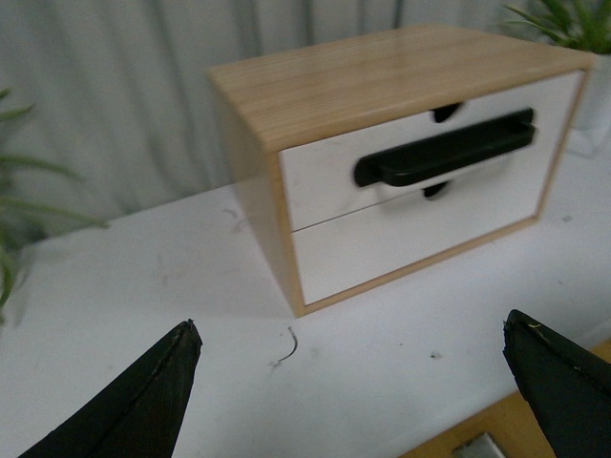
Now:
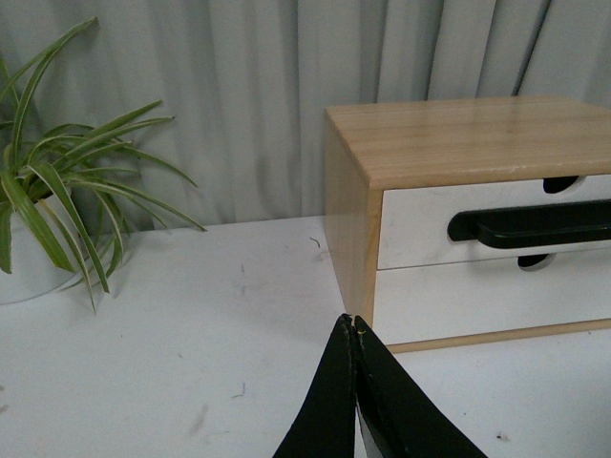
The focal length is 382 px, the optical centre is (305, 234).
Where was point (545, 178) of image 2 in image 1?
[432, 110]
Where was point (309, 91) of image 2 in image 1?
[185, 52]
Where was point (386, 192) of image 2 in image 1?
[282, 152]
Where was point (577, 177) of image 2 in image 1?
[459, 104]
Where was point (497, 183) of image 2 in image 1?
[390, 122]
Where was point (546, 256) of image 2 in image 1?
[446, 183]
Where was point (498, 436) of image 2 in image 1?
[432, 355]
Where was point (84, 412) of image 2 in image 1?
out of view
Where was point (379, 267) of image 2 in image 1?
[294, 228]
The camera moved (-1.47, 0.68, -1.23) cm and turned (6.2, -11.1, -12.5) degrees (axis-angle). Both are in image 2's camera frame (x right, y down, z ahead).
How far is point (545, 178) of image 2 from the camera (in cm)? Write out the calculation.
Same point in image 1: (432, 110)
Lens distortion: small
Without the rotation = (432, 110) rotated by (-6.2, 11.1, 12.5) degrees = (538, 185)
Disparity in x = 538 - 545 = -7 px, too small to triangulate
Depth ~ 32.4 cm
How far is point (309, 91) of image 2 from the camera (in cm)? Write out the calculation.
Same point in image 1: (185, 52)
Lens distortion: small
Without the rotation = (185, 52) rotated by (-6.2, 11.1, 12.5) degrees = (300, 93)
Disparity in x = 300 - 309 = -9 px, too small to triangulate
Depth ~ 55.0 cm
